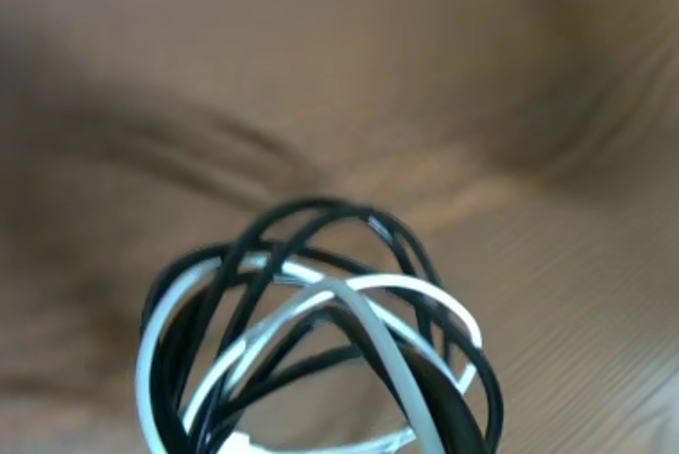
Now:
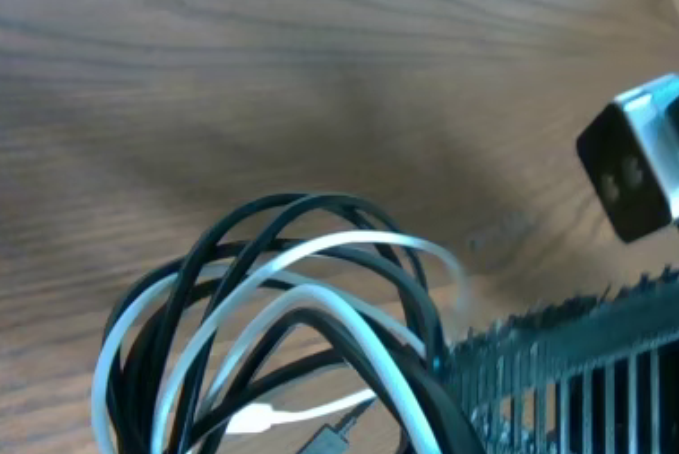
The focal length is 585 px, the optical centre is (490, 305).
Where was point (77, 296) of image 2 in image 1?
[30, 201]
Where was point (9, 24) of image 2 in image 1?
out of view
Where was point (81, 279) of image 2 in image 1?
[31, 175]
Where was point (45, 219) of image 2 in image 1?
out of view
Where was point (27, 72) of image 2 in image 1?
out of view
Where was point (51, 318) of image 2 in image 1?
out of view
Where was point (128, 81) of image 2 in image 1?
out of view
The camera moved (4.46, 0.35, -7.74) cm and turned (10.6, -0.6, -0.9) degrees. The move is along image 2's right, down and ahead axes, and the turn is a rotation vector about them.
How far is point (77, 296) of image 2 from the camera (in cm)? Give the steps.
In image 1: (30, 201)
Lens distortion: too large to triangulate
Estimated depth ≈ 28.5 cm
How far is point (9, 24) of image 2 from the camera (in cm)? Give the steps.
In image 1: out of view, so can't triangulate
Estimated depth ≈ 29.8 cm
